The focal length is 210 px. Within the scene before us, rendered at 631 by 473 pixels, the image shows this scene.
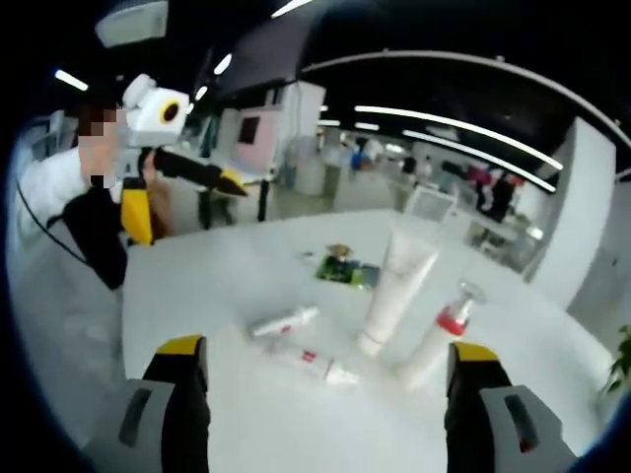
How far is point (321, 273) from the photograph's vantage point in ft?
1.474

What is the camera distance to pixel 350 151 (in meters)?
3.006

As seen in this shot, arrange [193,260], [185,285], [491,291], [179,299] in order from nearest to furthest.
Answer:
[179,299] → [185,285] → [193,260] → [491,291]

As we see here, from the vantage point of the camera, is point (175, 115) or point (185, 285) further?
point (185, 285)

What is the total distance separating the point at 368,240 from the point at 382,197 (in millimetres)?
2188

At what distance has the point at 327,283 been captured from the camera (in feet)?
1.392

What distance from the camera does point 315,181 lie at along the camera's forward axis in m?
3.544

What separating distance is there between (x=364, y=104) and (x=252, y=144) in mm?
3860

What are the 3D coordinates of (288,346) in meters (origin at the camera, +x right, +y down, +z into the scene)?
(-0.052, 0.133, 0.250)

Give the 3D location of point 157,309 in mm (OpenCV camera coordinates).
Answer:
(-284, 107, 251)

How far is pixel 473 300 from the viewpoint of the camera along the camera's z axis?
0.560 ft

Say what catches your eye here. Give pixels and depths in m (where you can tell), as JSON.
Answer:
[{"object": "plain capped tube", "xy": [316, 367], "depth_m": 0.222}, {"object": "green sachet", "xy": [344, 269], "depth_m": 0.480}, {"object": "pump bottle", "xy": [439, 335], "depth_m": 0.192}, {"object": "white sleeve", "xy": [59, 181]}, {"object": "small marked tube", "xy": [282, 321], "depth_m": 0.283}, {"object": "tall squeeze tube", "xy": [395, 291], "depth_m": 0.232}]

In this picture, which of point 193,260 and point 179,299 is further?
point 193,260

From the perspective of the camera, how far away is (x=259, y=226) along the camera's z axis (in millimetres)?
615

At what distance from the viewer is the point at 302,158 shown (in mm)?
3667

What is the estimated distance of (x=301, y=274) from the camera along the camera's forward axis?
43.5 cm

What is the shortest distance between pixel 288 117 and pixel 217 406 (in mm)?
4170

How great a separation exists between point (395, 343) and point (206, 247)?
45.8cm
